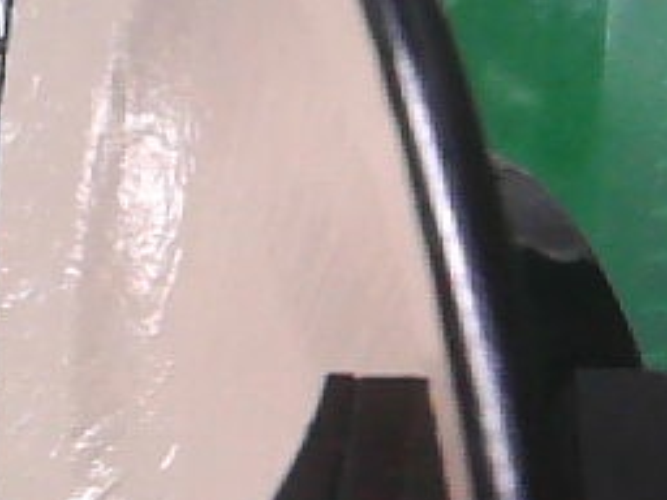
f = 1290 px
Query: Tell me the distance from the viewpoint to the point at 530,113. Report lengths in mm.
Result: roughly 604 millimeters
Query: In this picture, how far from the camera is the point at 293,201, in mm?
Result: roughly 179 millimeters
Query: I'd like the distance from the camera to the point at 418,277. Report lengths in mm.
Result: roughly 106 millimeters
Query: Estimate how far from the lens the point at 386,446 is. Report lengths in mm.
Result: roughly 105 millimeters
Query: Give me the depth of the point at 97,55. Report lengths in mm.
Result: roughly 230 millimeters
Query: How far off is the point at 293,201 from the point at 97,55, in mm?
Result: roughly 68 millimeters
